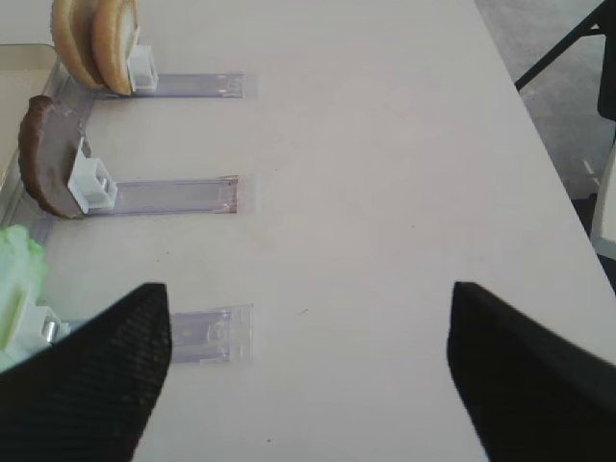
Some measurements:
With respect to the gripper, is the outer slice at pixel <116, 14> located on the left or on the right?
Left

Distance from the jaw tips to the outer slice at pixel <116, 14> along the approach axis? Say it as you would aloud.
Twenty-seven centimetres

